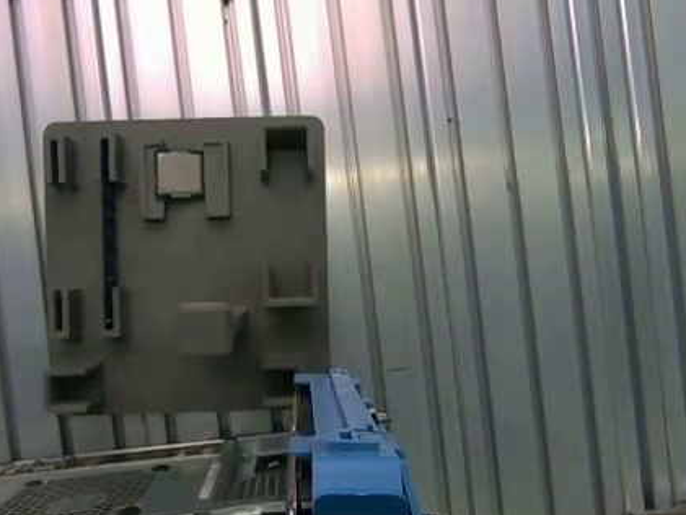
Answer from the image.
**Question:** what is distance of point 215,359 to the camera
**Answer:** Roughly 47.4 centimeters.

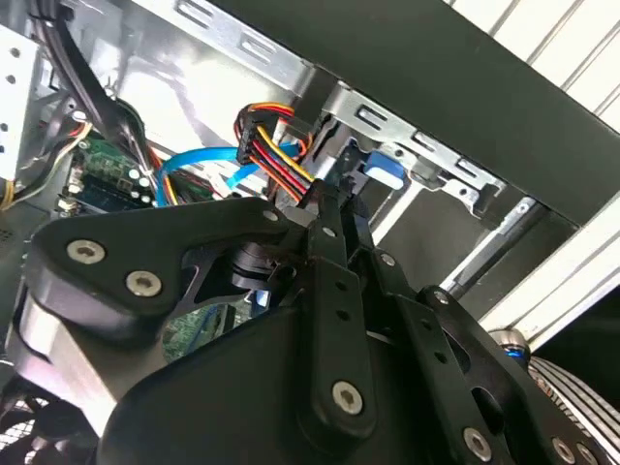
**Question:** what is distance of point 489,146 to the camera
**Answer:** Roughly 14.3 centimeters.

